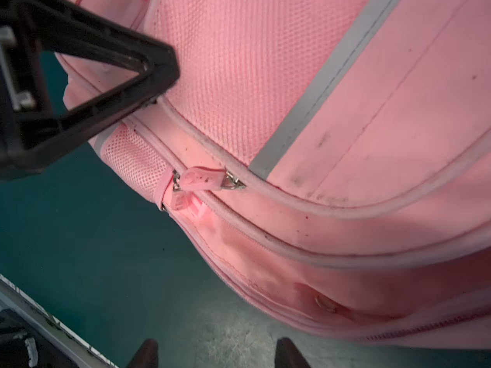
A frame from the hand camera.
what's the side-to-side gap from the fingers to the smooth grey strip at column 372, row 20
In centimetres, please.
right by 6.6 centimeters
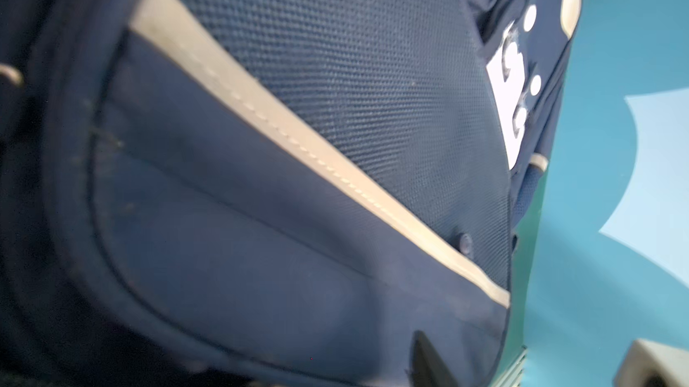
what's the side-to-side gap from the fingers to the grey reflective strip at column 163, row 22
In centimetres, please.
left by 3.4 centimeters
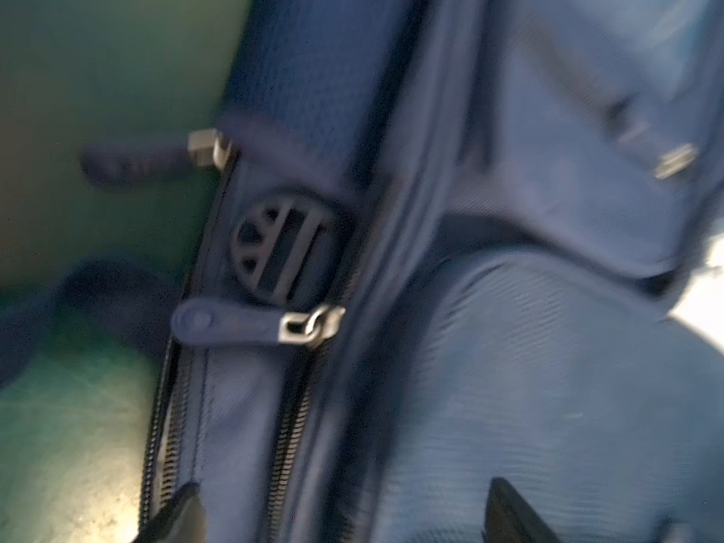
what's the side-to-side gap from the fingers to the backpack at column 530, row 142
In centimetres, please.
right by 5.5 centimeters
